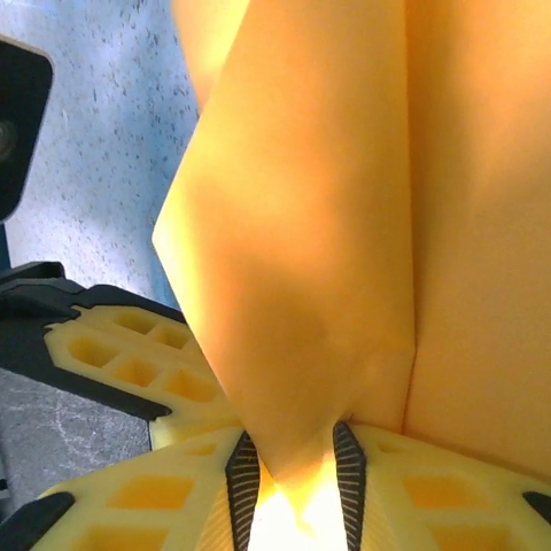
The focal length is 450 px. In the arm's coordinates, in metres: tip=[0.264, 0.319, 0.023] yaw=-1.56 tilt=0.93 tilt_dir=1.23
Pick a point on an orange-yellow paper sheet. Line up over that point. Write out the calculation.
Orange-yellow paper sheet: pixel (290, 257)
Spot straight below the gripper: (295, 447)
Error right in the image ≈ 0.006 m
Error up in the image ≈ 0.041 m
Image right, in the arm's axes = (cos(yaw), sin(yaw)) = (cos(-1.56), sin(-1.56)) = (0.011, -1.000)
Image up, in the arm's axes = (-sin(yaw), cos(yaw)) = (1.000, 0.011)
Move = error right × image right + error up × image up = 0.006 × (0.011, -1.000) + 0.041 × (1.000, 0.011) = (0.041, -0.006) m
New position = tip + move = (0.264, 0.319) + (0.041, -0.006) = (0.305, 0.313) m
Length of the move = √(0.041² + (-0.006)²) = 0.041 m
Already lined up (within 0.02 m)? 0.041 ≥ 0.02, so no
